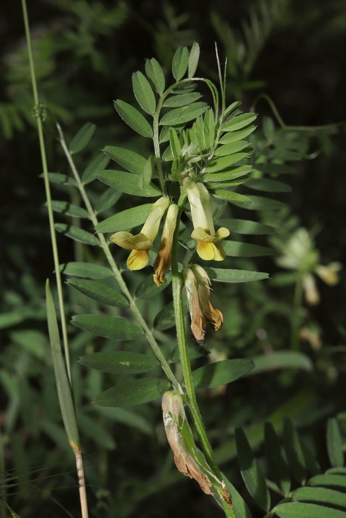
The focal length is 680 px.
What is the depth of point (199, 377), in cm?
18.1
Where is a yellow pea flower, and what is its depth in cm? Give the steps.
Pixel: (205, 224)
Opposite edges: (192, 181), (215, 259)
Size in the image = √((215 − 192)² + (259 − 181)²) = 81 px
Physical size ≈ 1.8 cm
Distance = focal length × physical size / size in the image = 680 × 1.8 / 81 = 15.1 cm
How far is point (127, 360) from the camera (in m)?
0.18
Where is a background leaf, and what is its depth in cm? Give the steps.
Pixel: (133, 393)
Opposite edges: (93, 401), (169, 384)
Size in the image = √((169 − 93)² + (401 − 384)²) = 78 px
Physical size ≈ 1.9 cm
Distance = focal length × physical size / size in the image = 680 × 1.9 / 78 = 16.6 cm
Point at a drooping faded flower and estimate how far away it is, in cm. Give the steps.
Pixel: (166, 246)
Opposite edges: (157, 285), (173, 203)
Size in the image = √((173 − 157)² + (285 − 203)²) = 84 px
Physical size ≈ 1.9 cm
Distance = focal length × physical size / size in the image = 680 × 1.9 / 84 = 15.4 cm
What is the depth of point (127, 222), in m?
0.16
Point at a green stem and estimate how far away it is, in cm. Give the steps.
Pixel: (117, 270)
Opposite edges: (56, 125), (179, 390)
Size in the image = √((179 − 56)² + (390 − 125)²) = 292 px
Physical size ≈ 7.8 cm
Distance = focal length × physical size / size in the image = 680 × 7.8 / 292 = 18.2 cm
